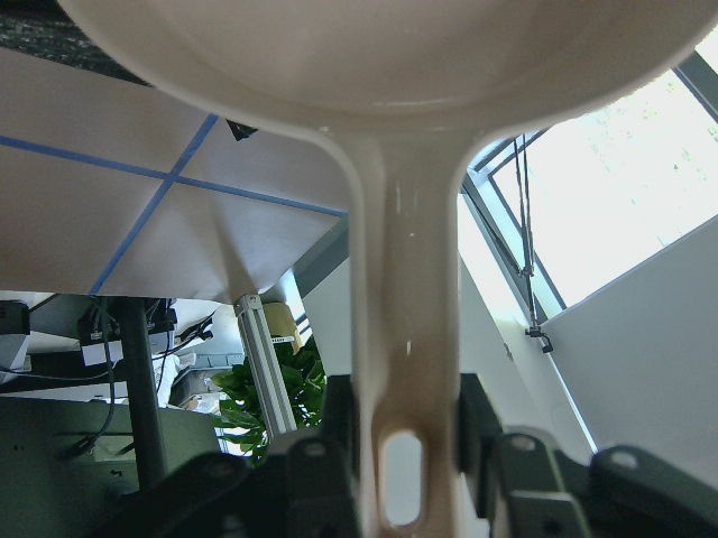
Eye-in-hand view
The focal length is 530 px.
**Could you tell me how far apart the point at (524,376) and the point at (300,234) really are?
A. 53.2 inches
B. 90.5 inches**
A.

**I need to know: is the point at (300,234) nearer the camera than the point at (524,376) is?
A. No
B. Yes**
B.

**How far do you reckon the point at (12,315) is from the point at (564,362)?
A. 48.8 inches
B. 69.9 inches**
B.

